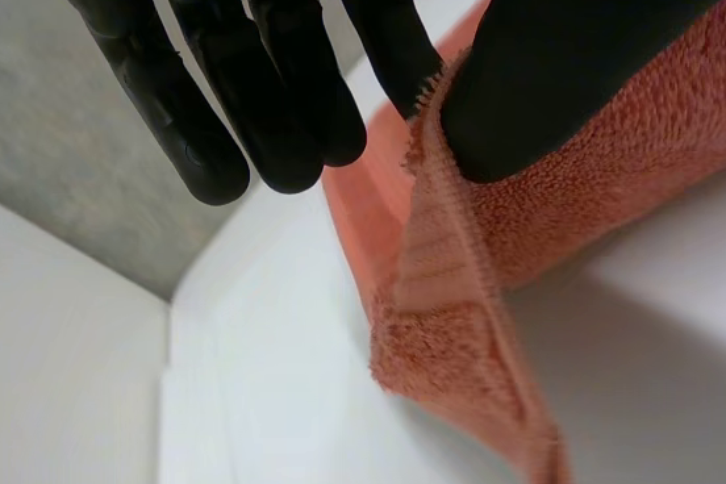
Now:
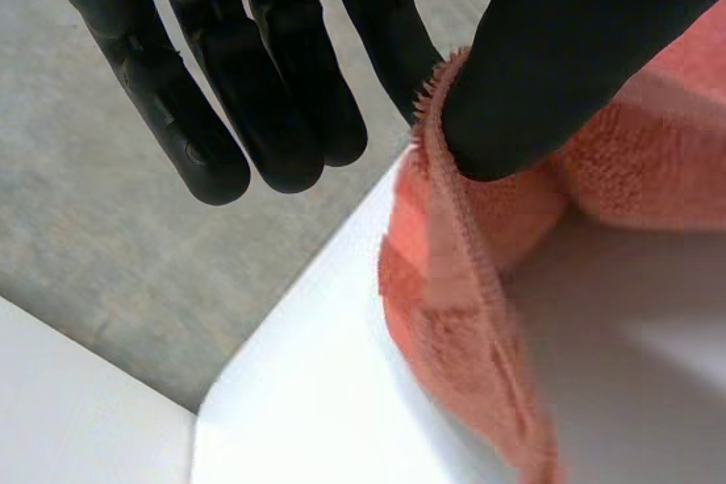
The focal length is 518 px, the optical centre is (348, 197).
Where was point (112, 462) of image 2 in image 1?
[96, 335]
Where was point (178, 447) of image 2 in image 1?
[155, 328]
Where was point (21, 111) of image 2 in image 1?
out of view
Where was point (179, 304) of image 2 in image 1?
[149, 198]
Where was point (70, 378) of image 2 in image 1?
[48, 265]
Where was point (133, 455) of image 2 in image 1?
[114, 331]
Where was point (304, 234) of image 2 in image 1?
hidden
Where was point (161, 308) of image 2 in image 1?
[132, 202]
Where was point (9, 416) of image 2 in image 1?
out of view
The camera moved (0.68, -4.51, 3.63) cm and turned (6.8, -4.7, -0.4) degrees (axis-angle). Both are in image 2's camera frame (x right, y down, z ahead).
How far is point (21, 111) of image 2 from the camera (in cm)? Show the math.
Match in image 1: out of view, so can't triangulate
Depth by eye ≈ 46.5 cm
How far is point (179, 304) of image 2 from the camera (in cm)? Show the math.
Match in image 1: (149, 198)
Lens distortion: small
With the camera's turn undone = (149, 198) rotated by (-6.8, 4.7, 0.4) degrees = (195, 258)
Shift in y = 258 - 304 = -46 px
Pixels from centre = 258 - 197 = 61 px
Depth = (focal length * move down - pixels from centre * move ahead) / shift = (518 * (-4.51) - 61 * 3.63) / (-46) = (-2336.18 - 221.43) / (-46) = -2557.61 / (-46) = 55.6 cm
